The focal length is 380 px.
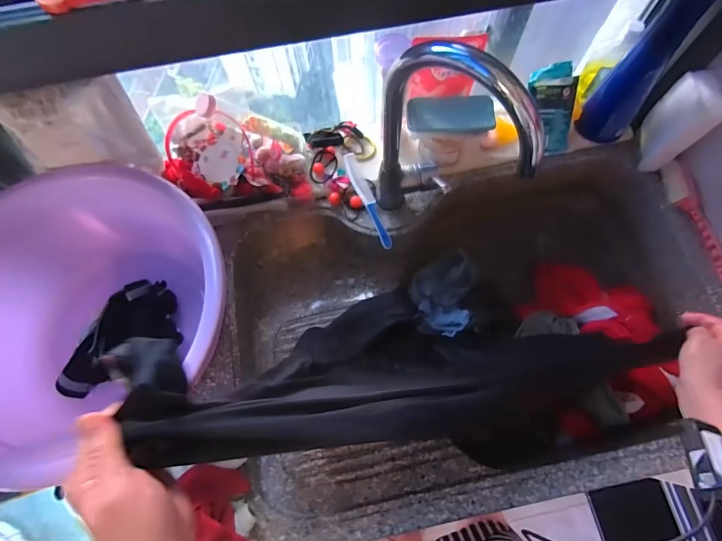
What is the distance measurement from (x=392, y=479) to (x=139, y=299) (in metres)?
0.462

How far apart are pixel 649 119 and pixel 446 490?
0.715 meters

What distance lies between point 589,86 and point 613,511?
1118 mm

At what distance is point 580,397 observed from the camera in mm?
629

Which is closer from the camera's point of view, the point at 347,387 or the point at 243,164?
the point at 347,387

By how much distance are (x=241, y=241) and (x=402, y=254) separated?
0.296m

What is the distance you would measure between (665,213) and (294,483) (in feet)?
2.494

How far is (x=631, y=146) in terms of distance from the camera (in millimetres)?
713

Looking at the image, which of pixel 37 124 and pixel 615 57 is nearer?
pixel 37 124

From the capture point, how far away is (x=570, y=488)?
1.742ft

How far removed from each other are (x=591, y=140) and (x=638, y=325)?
1.132 feet

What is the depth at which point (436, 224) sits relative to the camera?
2.469ft

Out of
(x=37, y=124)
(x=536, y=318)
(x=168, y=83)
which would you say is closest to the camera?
(x=37, y=124)

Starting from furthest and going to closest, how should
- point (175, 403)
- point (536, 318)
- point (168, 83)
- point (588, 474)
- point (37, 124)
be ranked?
point (536, 318)
point (168, 83)
point (588, 474)
point (37, 124)
point (175, 403)

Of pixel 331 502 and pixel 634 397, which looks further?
pixel 634 397

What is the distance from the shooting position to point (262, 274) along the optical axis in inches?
29.17

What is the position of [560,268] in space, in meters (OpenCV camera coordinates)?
(0.430, -0.005, 0.816)

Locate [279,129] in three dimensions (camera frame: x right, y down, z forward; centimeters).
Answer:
(-13.6, -23.5, 64.4)

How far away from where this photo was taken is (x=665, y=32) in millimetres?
531

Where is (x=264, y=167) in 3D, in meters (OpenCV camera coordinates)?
(-0.159, -0.171, 0.638)

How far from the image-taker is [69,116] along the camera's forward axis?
0.488 metres

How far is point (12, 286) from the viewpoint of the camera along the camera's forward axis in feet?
1.844

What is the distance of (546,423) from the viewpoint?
662 millimetres
